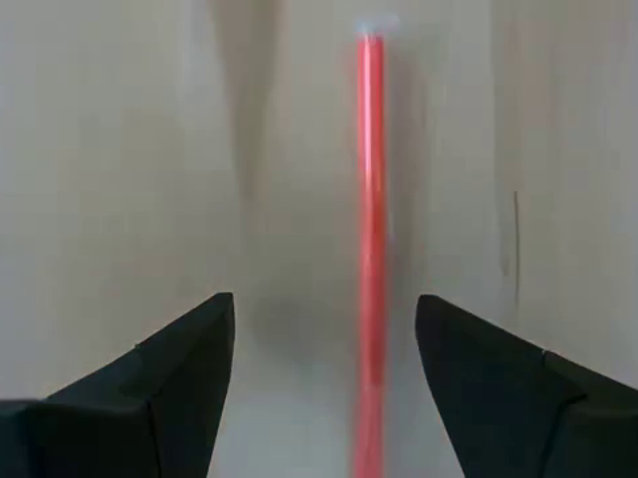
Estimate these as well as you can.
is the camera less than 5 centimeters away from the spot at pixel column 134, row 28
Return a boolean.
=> False
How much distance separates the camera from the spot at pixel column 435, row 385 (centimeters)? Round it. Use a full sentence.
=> In this image, the depth of the spot at pixel column 435, row 385 is roughly 10 centimeters.
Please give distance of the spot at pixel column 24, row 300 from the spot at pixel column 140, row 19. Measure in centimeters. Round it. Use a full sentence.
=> The estimated distance from the spot at pixel column 140, row 19 to the spot at pixel column 24, row 300 is 8 centimeters.
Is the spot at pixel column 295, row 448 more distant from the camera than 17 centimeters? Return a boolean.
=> False
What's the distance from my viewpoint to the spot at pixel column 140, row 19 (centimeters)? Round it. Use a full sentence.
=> The depth of the spot at pixel column 140, row 19 is 11 centimeters.
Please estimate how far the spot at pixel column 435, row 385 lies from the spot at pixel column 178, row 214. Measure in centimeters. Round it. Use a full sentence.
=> The real-world distance between the spot at pixel column 435, row 385 and the spot at pixel column 178, row 214 is approximately 8 centimeters.
